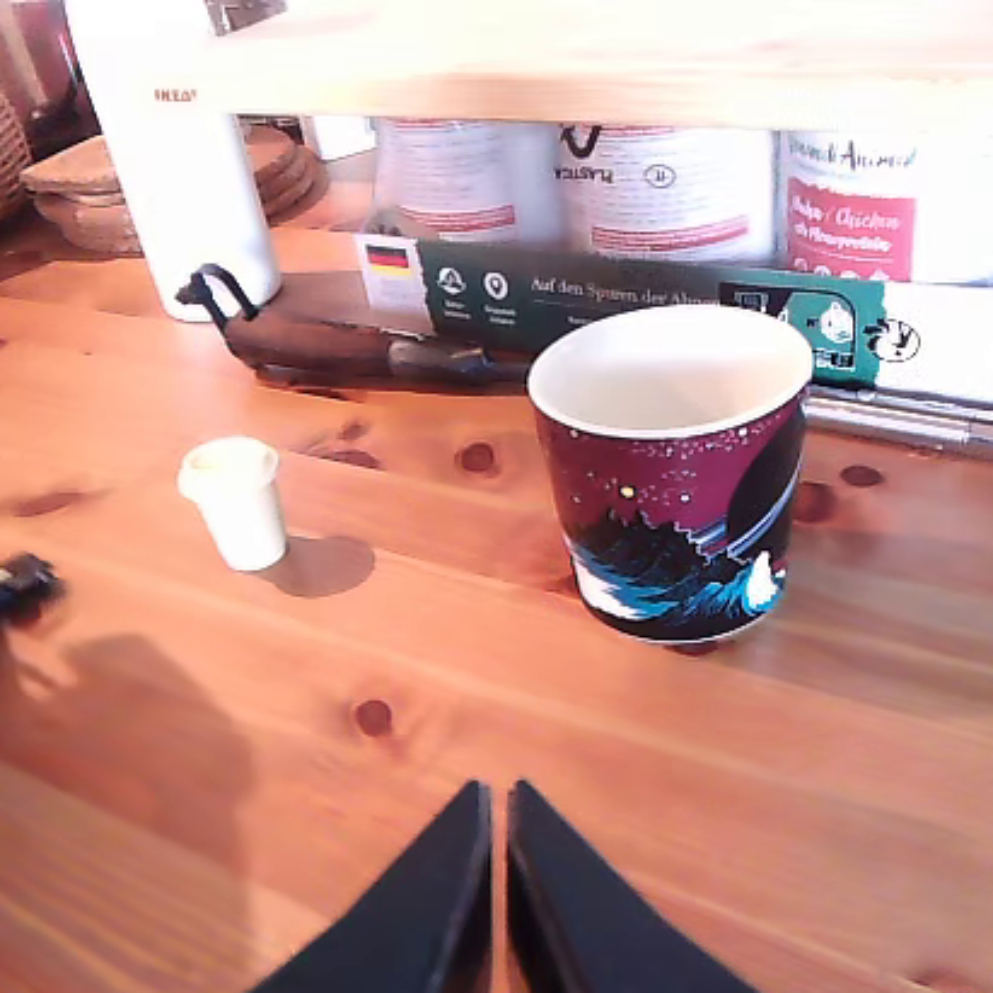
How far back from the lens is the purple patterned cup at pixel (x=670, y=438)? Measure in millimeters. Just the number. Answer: 303
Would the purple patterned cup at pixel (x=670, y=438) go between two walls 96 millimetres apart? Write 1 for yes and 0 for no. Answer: 1
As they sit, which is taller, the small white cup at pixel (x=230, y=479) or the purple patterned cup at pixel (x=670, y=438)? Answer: purple patterned cup
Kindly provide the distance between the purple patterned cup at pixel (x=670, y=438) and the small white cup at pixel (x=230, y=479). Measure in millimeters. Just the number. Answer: 174
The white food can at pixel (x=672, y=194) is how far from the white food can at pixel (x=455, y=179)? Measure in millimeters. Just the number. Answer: 112
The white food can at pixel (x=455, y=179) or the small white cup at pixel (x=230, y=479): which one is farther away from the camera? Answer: white food can
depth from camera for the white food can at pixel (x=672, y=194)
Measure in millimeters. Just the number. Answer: 450
